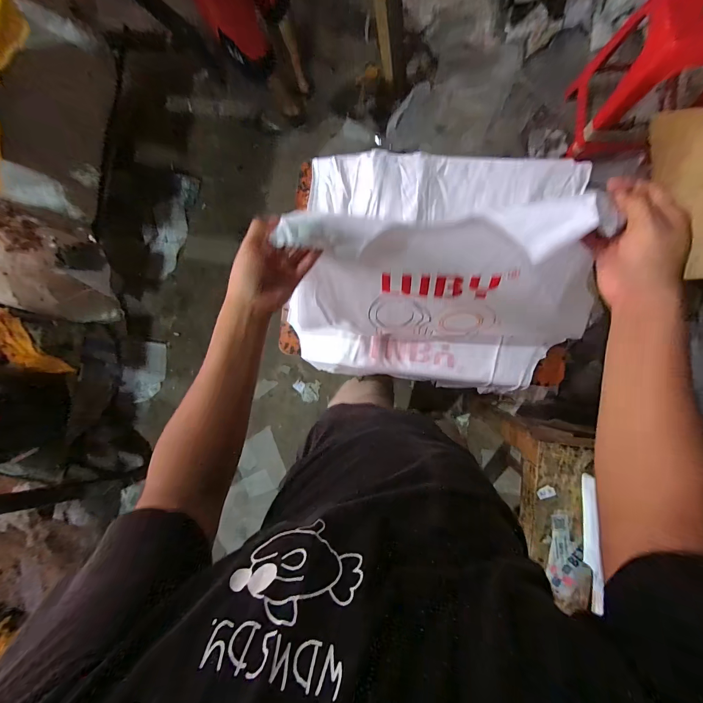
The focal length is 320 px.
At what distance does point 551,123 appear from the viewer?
4.416 ft

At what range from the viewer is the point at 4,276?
1368mm

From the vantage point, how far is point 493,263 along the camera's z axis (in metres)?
0.460

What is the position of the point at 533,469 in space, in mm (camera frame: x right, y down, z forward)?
(365, 237, 644)

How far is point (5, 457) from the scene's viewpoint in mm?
1374

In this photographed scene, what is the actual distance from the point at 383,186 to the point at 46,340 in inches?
61.73

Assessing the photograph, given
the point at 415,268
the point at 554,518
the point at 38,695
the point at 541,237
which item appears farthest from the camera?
the point at 554,518

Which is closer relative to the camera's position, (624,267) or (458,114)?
(624,267)

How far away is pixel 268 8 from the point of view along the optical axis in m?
1.206

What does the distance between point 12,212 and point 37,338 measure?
0.575m

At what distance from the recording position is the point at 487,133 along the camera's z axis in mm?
1367

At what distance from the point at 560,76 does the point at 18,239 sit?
8.266 feet

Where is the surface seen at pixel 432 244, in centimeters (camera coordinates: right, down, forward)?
(11.2, -14.8, 44.3)

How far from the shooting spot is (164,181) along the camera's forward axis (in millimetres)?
1555

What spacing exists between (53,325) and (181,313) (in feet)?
1.656

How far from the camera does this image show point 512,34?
1385 millimetres

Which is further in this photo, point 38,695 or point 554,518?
point 554,518

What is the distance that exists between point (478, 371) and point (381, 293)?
283 mm

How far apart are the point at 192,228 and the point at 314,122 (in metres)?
0.784

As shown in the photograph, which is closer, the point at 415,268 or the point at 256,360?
the point at 256,360

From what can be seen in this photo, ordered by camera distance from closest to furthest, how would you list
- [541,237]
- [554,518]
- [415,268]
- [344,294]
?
[541,237] → [415,268] → [344,294] → [554,518]

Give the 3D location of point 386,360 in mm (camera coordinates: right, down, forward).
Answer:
(77, 19, 697)

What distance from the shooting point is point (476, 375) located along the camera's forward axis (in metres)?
0.665
